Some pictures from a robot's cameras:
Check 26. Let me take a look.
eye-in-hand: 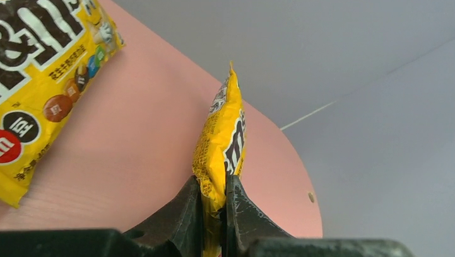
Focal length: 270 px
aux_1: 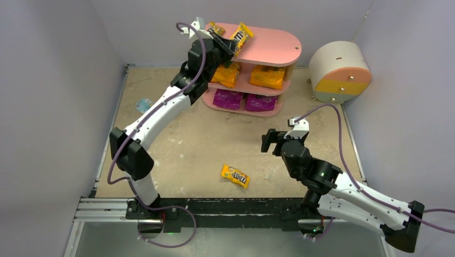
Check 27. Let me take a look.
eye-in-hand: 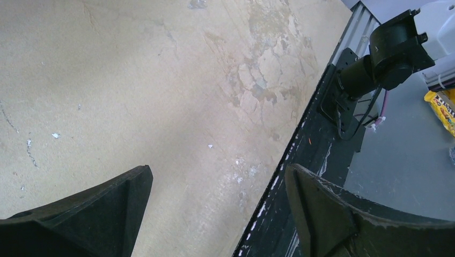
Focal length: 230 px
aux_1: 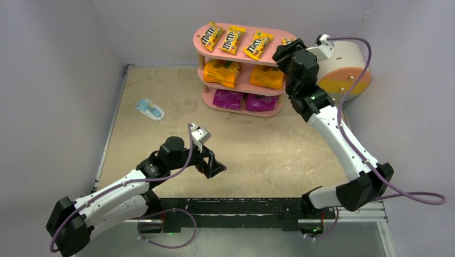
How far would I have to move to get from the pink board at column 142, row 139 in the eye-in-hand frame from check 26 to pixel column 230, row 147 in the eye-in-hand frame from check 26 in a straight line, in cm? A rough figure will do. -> Around 6 cm, point to point.
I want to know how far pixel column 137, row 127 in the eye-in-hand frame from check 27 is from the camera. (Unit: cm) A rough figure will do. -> 26 cm from the camera.
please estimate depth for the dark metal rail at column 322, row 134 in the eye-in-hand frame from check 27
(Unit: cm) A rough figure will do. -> Maybe 39 cm.
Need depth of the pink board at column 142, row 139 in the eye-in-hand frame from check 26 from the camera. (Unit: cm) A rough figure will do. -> Around 17 cm.
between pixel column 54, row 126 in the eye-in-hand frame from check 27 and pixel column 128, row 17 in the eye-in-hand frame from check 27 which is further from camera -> pixel column 128, row 17 in the eye-in-hand frame from check 27
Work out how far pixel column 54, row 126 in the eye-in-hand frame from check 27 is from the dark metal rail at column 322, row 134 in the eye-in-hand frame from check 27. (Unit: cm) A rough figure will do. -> Somewhere around 37 cm.
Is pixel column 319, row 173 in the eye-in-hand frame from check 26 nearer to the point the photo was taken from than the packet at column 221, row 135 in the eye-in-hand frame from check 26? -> No.
